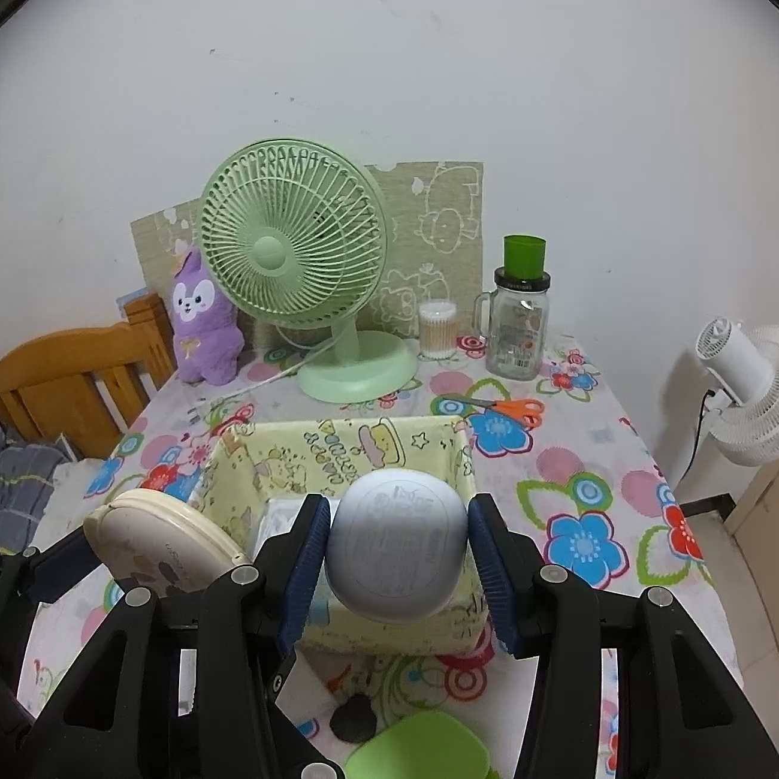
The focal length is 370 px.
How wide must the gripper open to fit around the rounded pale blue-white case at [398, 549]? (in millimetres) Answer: 42 millimetres
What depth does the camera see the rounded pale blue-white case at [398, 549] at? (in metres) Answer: 0.106 metres
